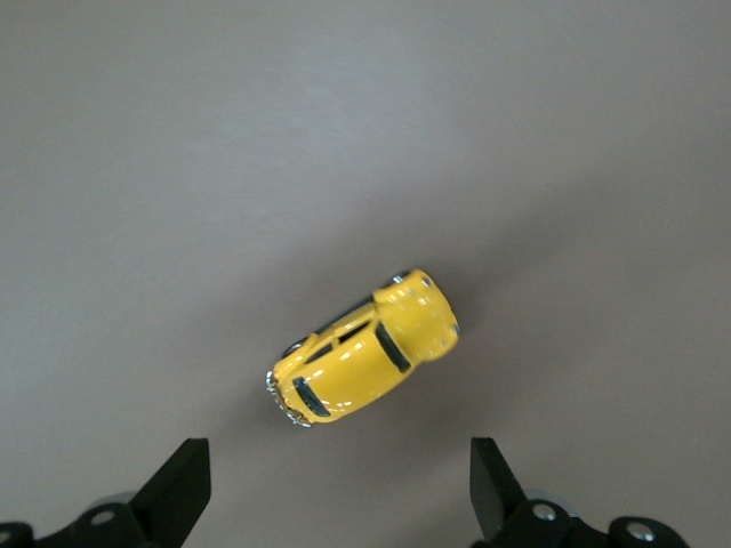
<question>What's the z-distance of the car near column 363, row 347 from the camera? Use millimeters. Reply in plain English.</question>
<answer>The estimated depth of the car near column 363, row 347 from the camera is 224 millimeters.</answer>
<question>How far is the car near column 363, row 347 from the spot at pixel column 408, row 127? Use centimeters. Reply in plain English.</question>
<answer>The estimated distance from the spot at pixel column 408, row 127 to the car near column 363, row 347 is 11.9 centimeters.</answer>
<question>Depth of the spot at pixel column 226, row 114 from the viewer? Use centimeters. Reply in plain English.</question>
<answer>From the lens, the spot at pixel column 226, row 114 is about 23.0 centimeters away.</answer>
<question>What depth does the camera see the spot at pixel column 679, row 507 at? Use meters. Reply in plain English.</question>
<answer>In camera coordinates, the spot at pixel column 679, row 507 has a depth of 0.282 meters.</answer>
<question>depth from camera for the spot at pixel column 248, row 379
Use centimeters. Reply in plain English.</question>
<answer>The distance from the camera to the spot at pixel column 248, row 379 is 25.6 centimeters.</answer>
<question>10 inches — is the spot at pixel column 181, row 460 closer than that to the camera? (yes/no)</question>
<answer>yes</answer>
